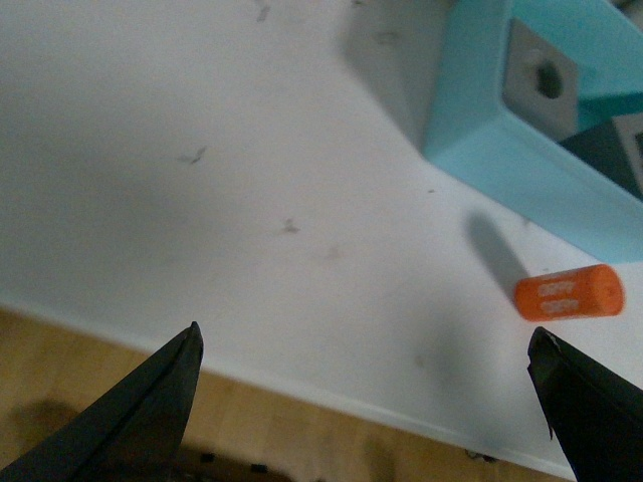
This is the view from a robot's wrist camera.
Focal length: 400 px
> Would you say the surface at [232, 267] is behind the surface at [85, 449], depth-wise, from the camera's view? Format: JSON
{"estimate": true}
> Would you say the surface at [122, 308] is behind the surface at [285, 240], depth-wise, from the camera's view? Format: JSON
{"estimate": false}
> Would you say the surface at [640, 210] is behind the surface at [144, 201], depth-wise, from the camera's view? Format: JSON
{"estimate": true}
